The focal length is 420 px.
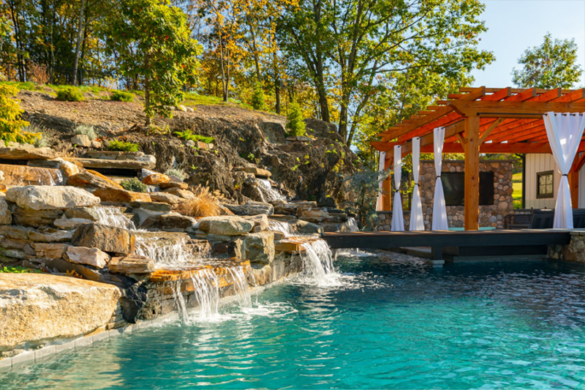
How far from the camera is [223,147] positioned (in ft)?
44.2

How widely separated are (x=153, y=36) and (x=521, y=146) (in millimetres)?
13373

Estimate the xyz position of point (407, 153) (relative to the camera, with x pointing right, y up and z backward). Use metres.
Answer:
(3.83, 1.38, -13.91)

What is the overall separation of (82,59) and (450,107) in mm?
20656

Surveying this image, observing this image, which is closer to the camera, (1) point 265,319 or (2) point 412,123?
(1) point 265,319

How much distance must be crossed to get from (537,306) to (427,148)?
10.6m

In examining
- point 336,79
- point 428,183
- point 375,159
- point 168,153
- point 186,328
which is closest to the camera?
point 186,328

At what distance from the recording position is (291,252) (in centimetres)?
785

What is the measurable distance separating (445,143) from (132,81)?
16612mm

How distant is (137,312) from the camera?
4719mm

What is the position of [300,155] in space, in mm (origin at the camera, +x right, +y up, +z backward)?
(281, 1445, -15328)

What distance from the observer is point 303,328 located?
4.83 metres

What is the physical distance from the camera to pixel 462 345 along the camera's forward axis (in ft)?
14.0

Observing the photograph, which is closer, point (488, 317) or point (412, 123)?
point (488, 317)

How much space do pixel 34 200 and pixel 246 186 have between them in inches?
282

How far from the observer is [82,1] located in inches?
751

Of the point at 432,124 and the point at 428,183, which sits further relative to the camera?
the point at 428,183

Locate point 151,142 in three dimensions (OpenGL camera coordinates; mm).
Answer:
(-3919, 1458, -11602)

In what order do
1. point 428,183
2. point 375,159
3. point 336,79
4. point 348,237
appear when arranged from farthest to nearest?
point 375,159, point 336,79, point 428,183, point 348,237

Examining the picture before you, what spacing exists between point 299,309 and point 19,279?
3296mm

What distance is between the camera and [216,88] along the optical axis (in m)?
28.6

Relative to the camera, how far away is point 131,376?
3.49m

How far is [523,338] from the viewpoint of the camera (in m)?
4.44
